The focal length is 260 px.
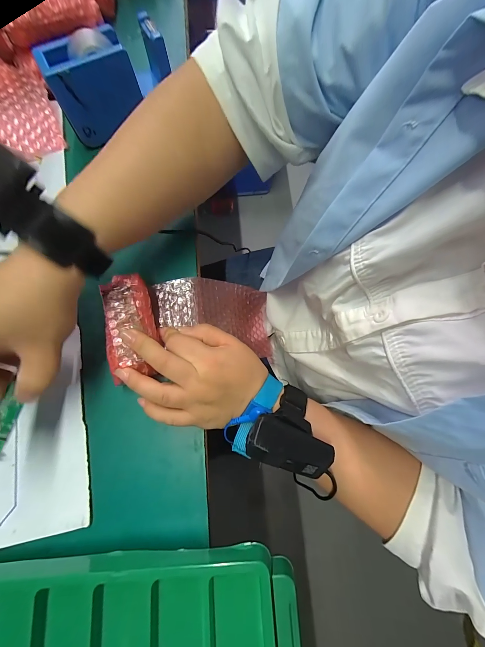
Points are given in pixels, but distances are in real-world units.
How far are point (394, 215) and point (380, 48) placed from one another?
0.322 ft

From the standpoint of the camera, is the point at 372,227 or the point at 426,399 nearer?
the point at 426,399

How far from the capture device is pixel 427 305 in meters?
0.17

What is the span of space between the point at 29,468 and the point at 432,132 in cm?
39.6

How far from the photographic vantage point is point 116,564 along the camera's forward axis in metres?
0.20

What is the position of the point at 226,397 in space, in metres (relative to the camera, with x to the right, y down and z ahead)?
(-0.015, 0.067, 0.234)

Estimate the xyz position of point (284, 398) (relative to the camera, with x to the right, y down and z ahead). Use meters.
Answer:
(0.042, 0.074, 0.255)

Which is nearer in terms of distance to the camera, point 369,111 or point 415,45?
point 415,45

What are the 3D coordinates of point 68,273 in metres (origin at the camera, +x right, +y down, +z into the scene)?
(-0.125, -0.036, 0.185)

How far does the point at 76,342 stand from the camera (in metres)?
0.27

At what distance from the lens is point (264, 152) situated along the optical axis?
0.778 feet

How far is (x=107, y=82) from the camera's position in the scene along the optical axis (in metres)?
0.28

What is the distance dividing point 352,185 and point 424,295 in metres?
0.09

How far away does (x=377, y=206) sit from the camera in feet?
0.58

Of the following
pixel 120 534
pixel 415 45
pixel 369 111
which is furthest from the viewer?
pixel 120 534

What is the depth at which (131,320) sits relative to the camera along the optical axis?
0.777 feet

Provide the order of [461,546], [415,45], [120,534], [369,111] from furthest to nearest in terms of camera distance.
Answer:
[120,534] → [461,546] → [369,111] → [415,45]

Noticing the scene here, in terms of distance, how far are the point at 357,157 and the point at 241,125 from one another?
102 mm

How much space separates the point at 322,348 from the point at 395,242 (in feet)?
0.41

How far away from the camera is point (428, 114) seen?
145 mm

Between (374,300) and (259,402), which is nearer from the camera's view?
(374,300)

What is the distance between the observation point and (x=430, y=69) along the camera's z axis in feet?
0.44
